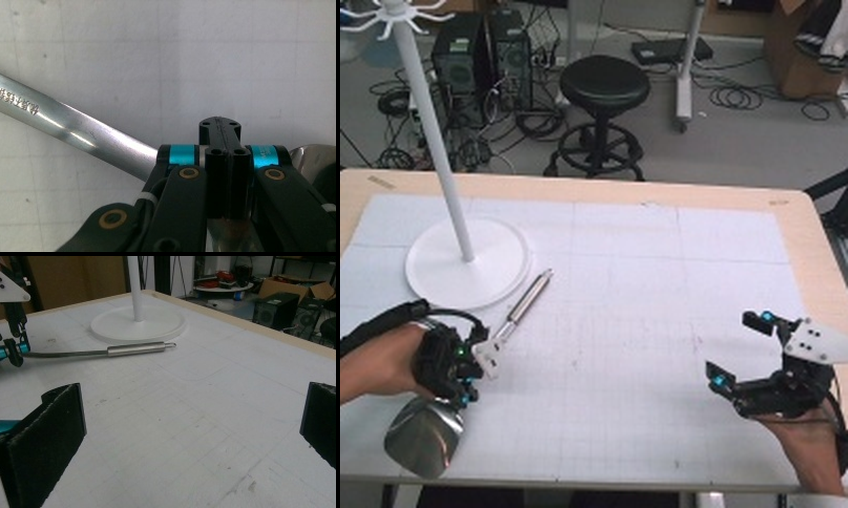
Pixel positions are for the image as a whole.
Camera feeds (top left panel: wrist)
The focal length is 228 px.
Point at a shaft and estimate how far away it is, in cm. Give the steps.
Position in the image: (62, 123)
Opposite edges: (53, 136), (67, 105)
Size in the image = sqrt((67 - 53)^2 + (136 - 105)^2) = 34 px
Actual size ≈ 1.6 cm
Distance from the camera = focal length * actual size / size in the image = 228 * 1.6 / 34 = 10.7 cm
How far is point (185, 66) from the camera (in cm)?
11.8
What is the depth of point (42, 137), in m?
0.120
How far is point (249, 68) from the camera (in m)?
0.120
